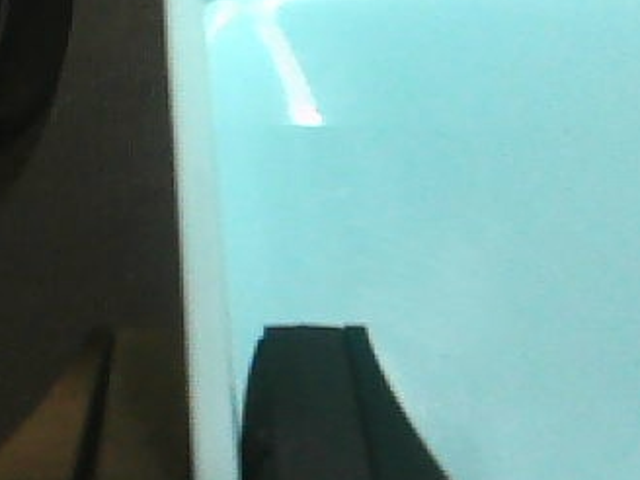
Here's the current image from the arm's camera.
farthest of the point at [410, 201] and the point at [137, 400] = The point at [410, 201].
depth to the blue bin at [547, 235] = 22.1 cm.
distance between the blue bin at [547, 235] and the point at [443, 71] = 4.4 cm.
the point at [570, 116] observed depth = 22.7 cm.
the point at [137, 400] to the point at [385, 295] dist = 13.0 cm.
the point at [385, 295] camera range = 21.8 cm.
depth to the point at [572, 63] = 23.1 cm.
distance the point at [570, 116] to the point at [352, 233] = 5.7 cm.
